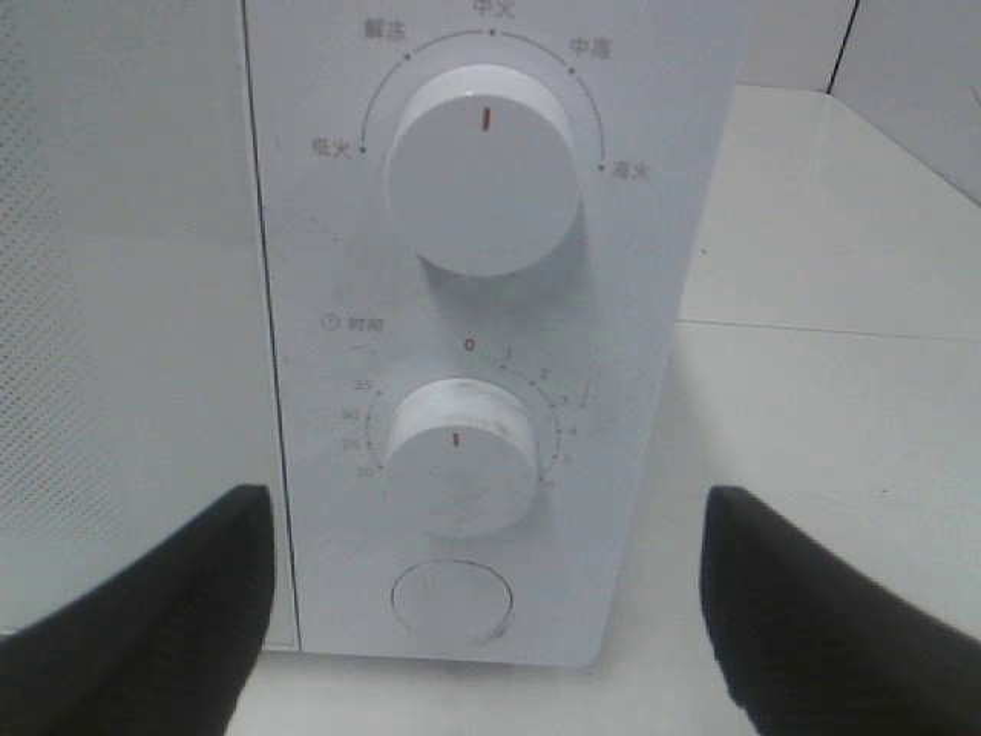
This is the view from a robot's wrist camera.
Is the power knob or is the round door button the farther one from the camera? The round door button.
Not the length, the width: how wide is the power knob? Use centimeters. 3 centimetres.
